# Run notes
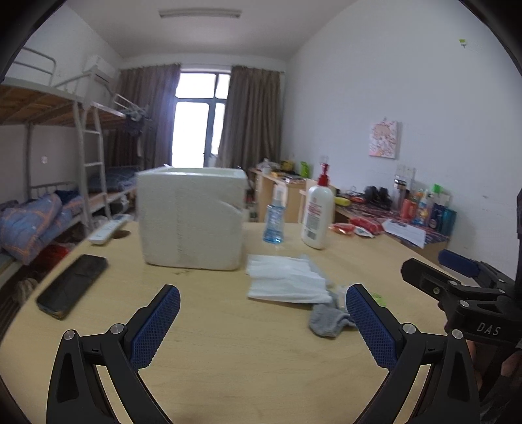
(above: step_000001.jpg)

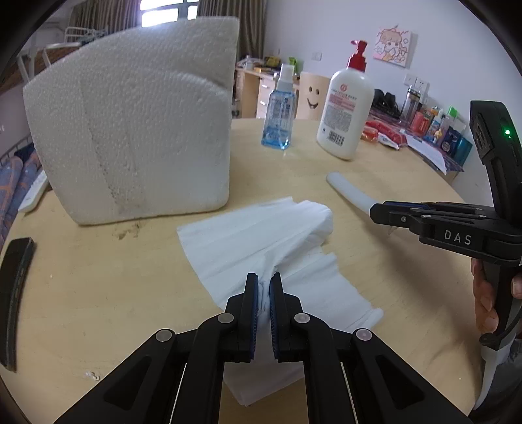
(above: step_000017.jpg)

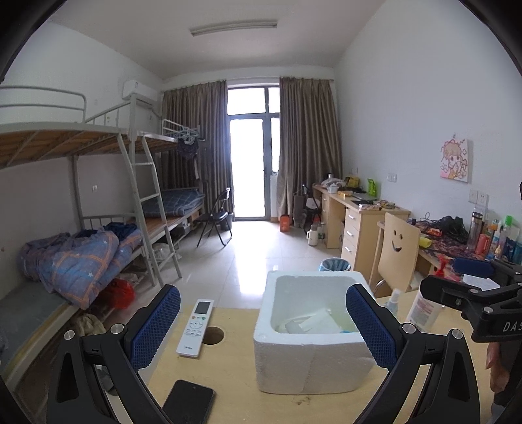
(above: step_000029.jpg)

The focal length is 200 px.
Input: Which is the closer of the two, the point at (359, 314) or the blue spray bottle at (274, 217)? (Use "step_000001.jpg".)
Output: point at (359, 314)
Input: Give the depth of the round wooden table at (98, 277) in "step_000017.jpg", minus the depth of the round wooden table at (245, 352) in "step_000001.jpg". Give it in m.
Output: -0.067
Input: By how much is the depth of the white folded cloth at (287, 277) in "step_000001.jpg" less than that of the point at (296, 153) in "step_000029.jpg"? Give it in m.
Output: 3.023
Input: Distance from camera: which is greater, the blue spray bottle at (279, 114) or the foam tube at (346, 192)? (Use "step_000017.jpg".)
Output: blue spray bottle
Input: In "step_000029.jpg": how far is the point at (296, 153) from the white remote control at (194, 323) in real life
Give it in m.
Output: 3.351
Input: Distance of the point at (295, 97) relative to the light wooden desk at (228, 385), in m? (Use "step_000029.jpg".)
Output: 3.822
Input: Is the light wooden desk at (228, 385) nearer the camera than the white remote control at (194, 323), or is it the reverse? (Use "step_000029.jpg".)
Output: light wooden desk
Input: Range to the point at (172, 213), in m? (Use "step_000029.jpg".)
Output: 2.695
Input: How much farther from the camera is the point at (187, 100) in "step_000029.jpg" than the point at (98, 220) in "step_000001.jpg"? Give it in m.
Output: 1.381
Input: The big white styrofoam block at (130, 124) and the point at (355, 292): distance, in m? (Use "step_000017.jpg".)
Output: 0.202
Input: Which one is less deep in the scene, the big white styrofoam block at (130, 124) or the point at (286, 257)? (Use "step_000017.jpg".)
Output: big white styrofoam block at (130, 124)
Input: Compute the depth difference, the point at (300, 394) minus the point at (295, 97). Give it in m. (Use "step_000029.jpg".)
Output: -2.764
